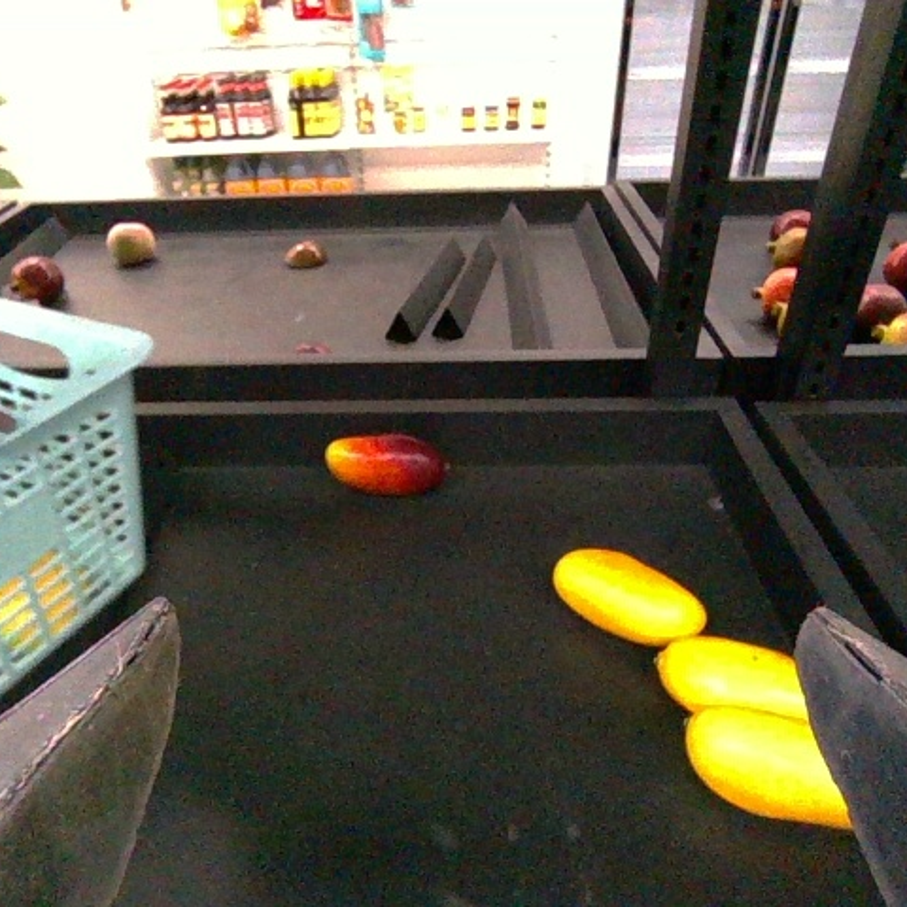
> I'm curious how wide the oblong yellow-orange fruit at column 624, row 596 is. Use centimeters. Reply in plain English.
The physical width of the oblong yellow-orange fruit at column 624, row 596 comes out to 6.3 cm.
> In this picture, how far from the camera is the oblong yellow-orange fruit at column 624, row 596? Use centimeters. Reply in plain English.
The oblong yellow-orange fruit at column 624, row 596 lies at roughly 60.1 cm from the camera.
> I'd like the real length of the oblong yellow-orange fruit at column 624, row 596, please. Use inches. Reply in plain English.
The object referred to as the oblong yellow-orange fruit at column 624, row 596 is roughly 4.9 in long.
